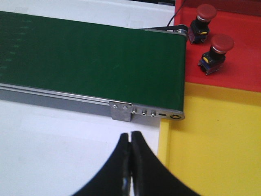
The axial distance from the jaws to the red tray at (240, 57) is 33.5 centimeters.
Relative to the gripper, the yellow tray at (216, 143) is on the right.
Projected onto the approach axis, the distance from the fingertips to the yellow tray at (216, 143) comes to 19.3 centimeters.
